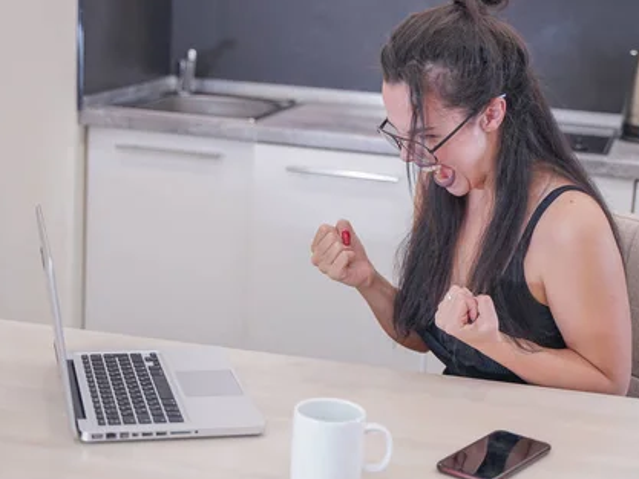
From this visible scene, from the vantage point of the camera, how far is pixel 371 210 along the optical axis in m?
3.08

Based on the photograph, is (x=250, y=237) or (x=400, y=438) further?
(x=250, y=237)

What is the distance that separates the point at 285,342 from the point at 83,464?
5.94ft

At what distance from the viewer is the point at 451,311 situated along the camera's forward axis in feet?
5.24

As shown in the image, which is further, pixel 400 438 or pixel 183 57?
pixel 183 57

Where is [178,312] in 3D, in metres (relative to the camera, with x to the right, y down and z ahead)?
(-0.37, 0.19, 3.28)

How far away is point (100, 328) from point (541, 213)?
1.82m

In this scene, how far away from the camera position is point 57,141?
3154mm

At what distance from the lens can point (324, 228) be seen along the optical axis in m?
1.94

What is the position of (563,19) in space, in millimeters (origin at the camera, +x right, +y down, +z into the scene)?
(671, -608, 3413)

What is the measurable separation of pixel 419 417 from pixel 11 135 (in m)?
1.76

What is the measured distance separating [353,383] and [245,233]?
153 cm

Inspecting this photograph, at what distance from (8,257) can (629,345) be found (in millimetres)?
1812

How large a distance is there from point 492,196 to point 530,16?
67.2 inches

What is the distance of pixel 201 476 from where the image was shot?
4.53 ft

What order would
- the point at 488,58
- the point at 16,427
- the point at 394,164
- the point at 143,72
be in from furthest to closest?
the point at 143,72 → the point at 394,164 → the point at 488,58 → the point at 16,427

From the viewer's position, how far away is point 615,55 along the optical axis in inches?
134

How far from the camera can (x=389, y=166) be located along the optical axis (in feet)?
9.99

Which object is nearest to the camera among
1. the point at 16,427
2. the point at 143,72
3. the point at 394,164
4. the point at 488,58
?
the point at 16,427

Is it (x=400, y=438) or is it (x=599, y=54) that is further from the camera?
(x=599, y=54)

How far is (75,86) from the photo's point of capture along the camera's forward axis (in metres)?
3.19

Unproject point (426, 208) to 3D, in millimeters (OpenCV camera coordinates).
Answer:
(174, -50, 2021)

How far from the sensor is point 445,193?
199 centimetres
